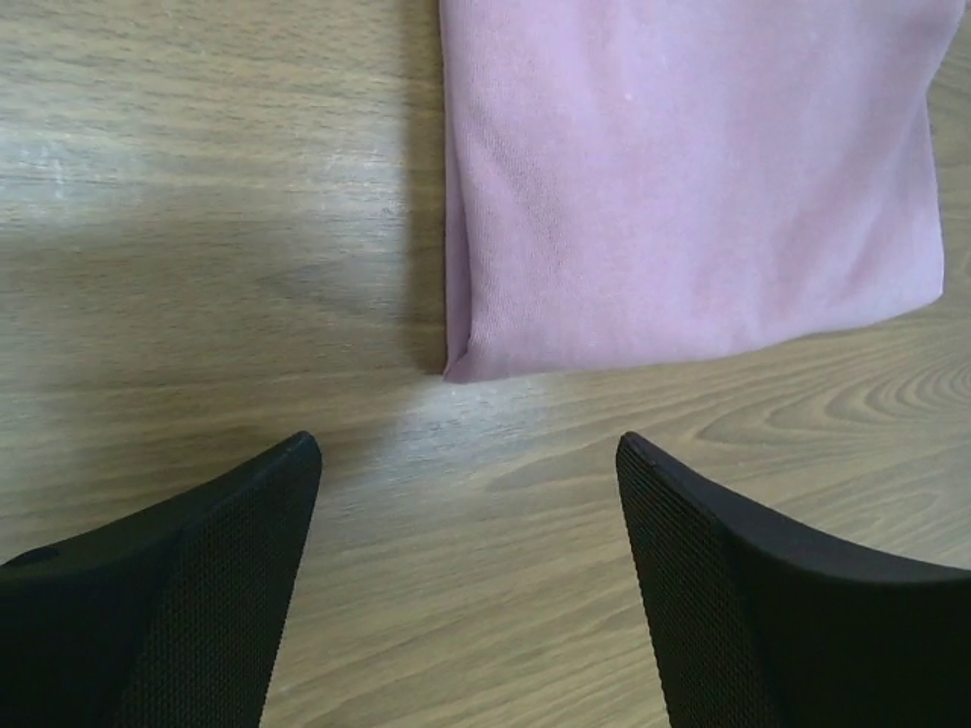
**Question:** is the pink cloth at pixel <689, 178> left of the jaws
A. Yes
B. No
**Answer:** B.

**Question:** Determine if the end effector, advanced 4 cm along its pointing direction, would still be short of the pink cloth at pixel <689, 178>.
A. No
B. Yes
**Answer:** B.

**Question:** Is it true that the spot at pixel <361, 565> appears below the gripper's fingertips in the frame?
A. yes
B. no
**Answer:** A.

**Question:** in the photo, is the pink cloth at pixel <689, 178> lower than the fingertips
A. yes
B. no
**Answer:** B.

